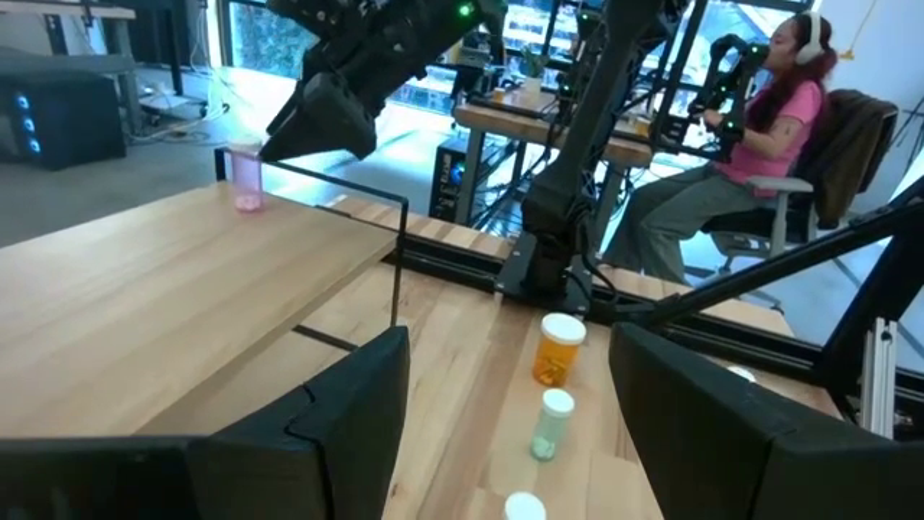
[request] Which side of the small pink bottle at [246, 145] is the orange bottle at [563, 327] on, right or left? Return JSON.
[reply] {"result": "right"}
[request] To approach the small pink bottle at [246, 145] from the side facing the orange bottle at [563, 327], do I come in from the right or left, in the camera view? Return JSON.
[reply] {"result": "right"}
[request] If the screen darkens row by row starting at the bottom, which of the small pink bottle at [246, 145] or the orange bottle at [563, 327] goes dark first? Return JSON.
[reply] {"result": "the orange bottle"}
